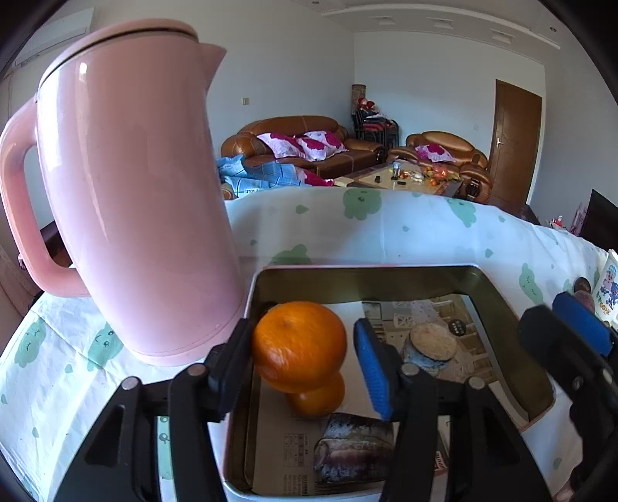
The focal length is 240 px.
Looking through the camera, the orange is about 93 mm away.
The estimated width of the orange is 42 mm.
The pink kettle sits 96 mm from the camera.
